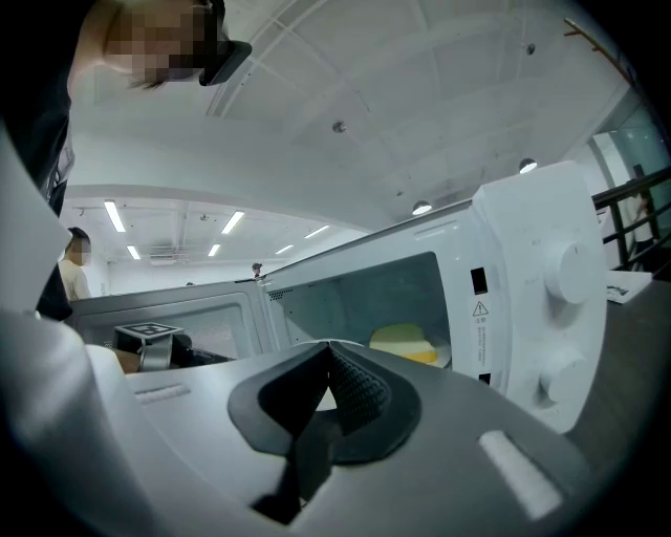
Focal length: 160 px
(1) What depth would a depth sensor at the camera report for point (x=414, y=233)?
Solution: 13.6 centimetres.
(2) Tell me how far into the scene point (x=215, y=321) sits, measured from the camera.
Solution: 22.2 centimetres.
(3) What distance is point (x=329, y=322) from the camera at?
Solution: 43.4 centimetres.
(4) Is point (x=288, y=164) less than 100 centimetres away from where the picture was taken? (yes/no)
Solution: No.
